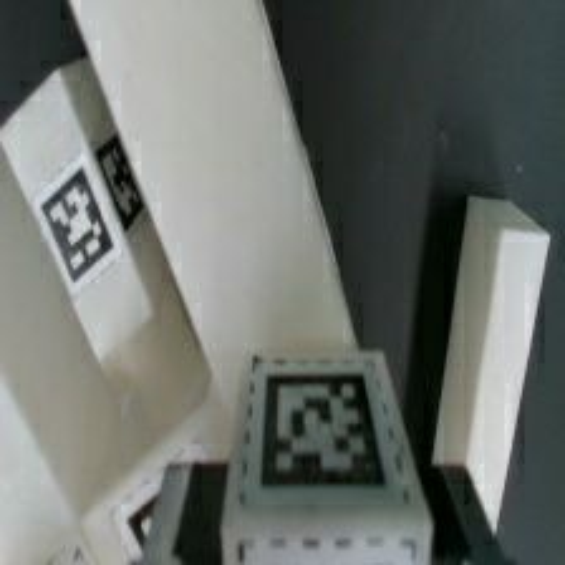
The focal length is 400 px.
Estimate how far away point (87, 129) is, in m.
0.148
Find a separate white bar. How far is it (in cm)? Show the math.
Position in the image: (503, 250)
Opposite edges: (446, 357), (526, 368)
Span in pixels = √((526 - 446)² + (368 - 357)²) = 81 px
Actual span ≈ 3.6 cm
Depth = focal length · actual span / span in pixels = 400 · 3.6 / 81 = 17.8 cm
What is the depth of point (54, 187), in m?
0.149
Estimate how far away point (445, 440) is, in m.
0.204
